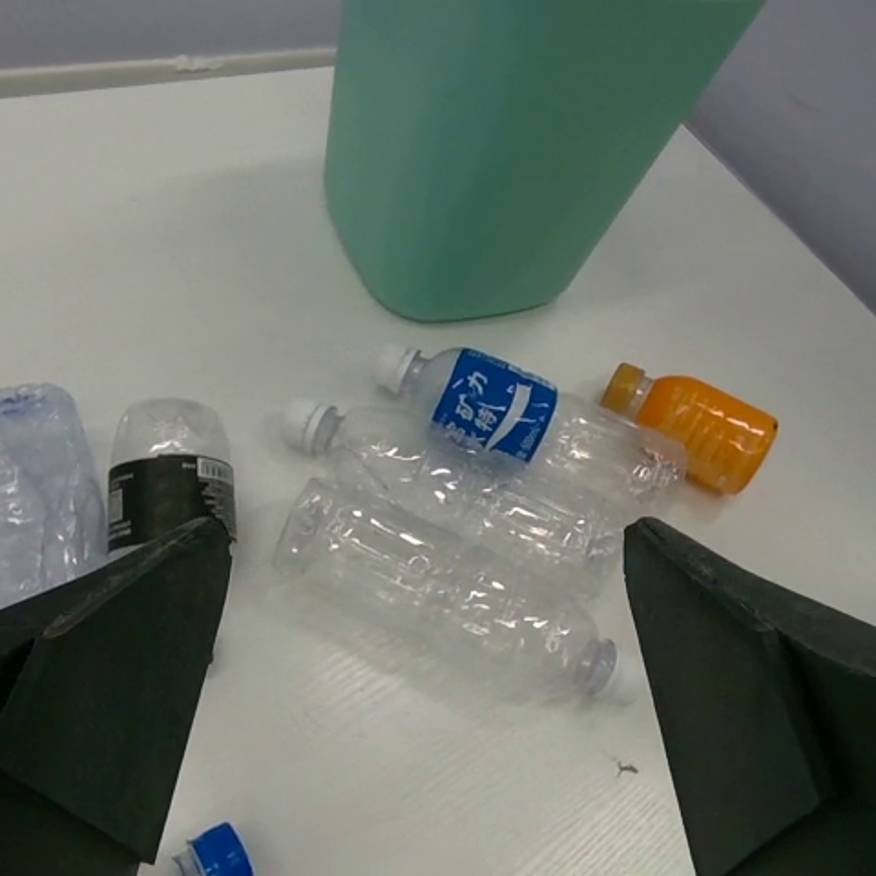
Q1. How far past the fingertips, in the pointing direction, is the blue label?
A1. Close to 21.3 cm.

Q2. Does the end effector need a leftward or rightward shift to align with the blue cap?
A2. Left, that's it.

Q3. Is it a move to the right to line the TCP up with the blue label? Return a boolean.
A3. True

